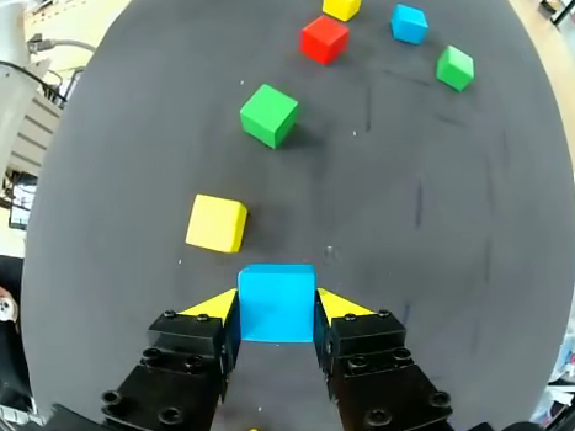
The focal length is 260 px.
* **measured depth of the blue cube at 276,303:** 99 millimeters
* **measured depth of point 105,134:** 195 millimeters
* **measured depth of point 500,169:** 188 millimeters
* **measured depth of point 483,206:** 184 millimeters
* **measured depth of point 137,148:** 192 millimeters
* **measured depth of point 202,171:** 189 millimeters
